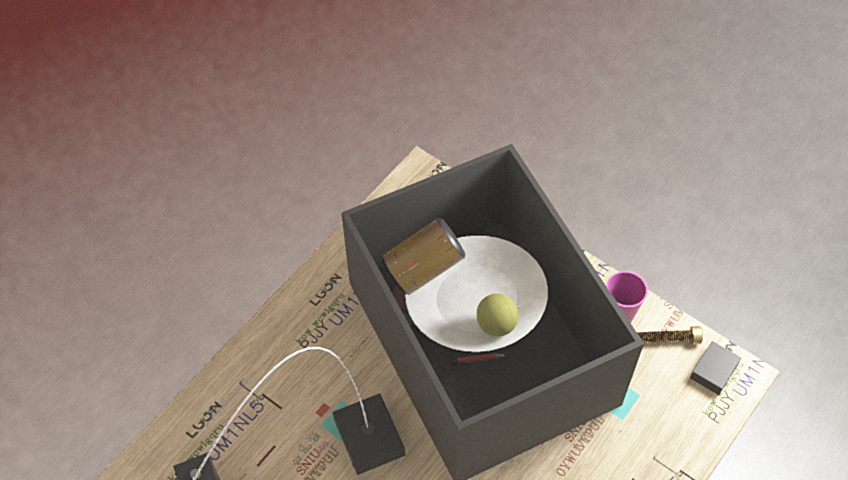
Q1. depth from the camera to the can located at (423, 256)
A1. 1.70 m.

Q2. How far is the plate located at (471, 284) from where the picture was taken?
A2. 1.79 m.

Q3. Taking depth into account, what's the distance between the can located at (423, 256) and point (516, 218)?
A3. 0.28 m.

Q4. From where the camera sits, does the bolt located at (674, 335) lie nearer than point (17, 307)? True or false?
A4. True.

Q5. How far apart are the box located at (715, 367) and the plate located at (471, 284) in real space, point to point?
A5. 0.42 m.

